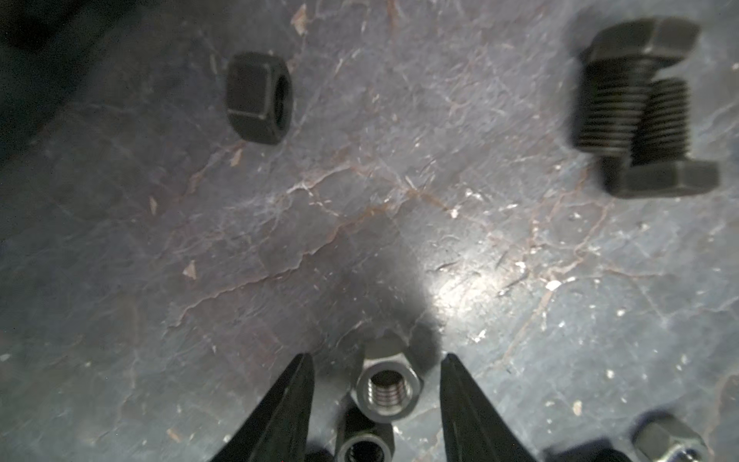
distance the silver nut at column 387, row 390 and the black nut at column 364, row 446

3.8 centimeters.

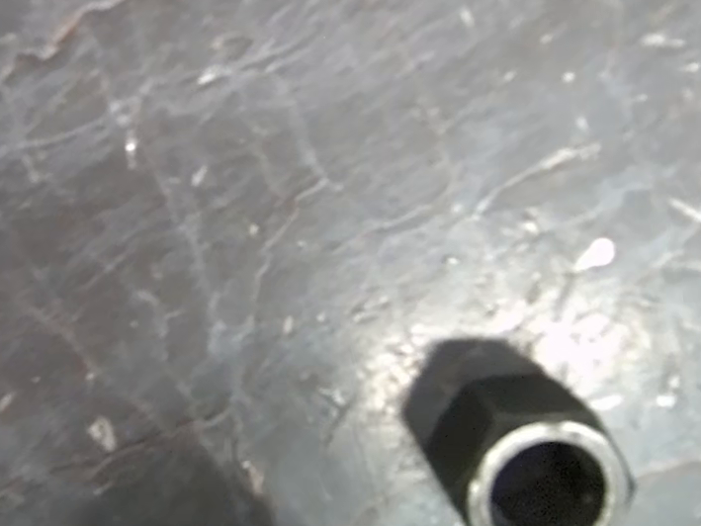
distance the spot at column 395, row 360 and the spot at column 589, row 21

4.8 centimeters.

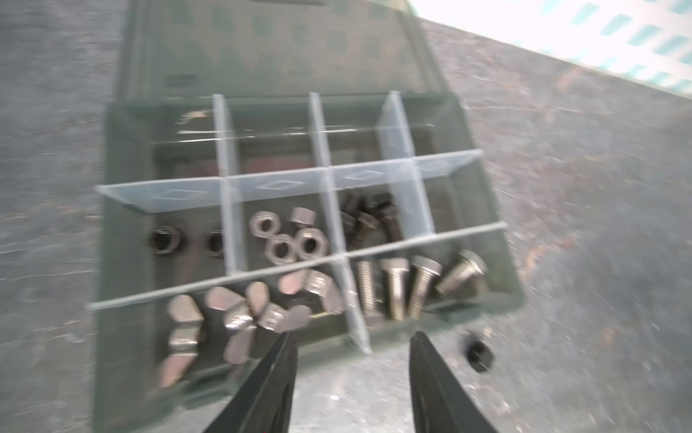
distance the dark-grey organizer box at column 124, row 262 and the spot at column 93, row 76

17.9 centimeters.

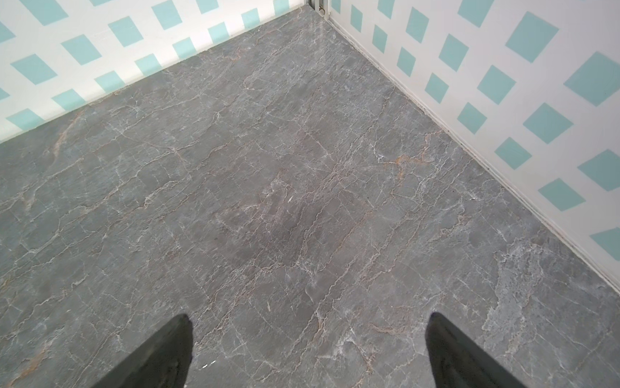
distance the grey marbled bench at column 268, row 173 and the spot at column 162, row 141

14.5 centimeters.

